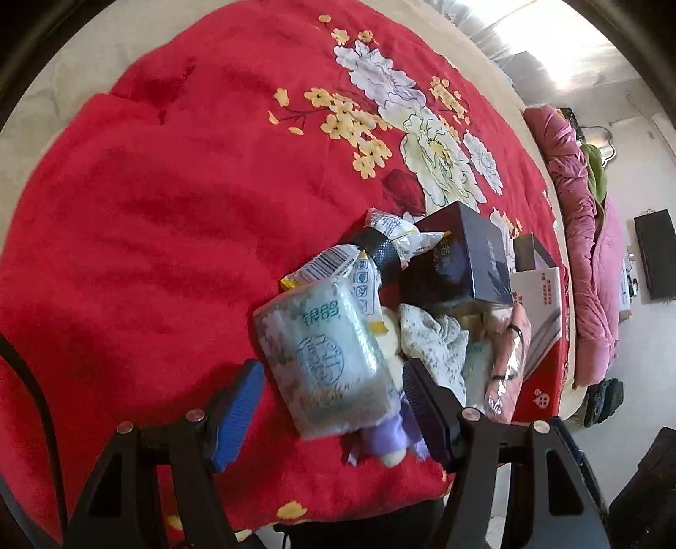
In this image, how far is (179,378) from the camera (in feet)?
0.368

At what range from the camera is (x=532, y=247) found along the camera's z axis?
0.310 metres

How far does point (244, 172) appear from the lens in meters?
0.139

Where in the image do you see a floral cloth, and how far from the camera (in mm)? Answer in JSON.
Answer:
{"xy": [435, 342], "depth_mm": 159}

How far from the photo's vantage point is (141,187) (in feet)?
0.348

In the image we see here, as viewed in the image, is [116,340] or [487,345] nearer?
[116,340]

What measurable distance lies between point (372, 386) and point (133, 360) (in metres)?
0.123

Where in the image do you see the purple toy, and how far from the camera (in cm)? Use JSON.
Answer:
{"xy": [389, 435], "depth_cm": 13.3}

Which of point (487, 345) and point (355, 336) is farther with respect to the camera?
point (487, 345)

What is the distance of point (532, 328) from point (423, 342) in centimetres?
17.7

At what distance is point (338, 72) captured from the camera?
0.692 ft

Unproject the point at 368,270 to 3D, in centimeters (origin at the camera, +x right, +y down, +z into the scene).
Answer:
(1.9, -1.4, 14.8)

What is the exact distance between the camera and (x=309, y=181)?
0.540 feet

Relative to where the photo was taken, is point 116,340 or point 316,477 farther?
point 316,477

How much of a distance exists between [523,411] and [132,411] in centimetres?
33.9

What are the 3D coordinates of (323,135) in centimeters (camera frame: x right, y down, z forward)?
(-1.0, -12.6, 17.6)

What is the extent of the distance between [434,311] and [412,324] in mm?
32

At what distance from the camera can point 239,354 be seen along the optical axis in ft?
0.433

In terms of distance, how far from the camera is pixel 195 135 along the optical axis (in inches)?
4.82

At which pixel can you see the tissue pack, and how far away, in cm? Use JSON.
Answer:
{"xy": [325, 359], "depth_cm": 11.8}
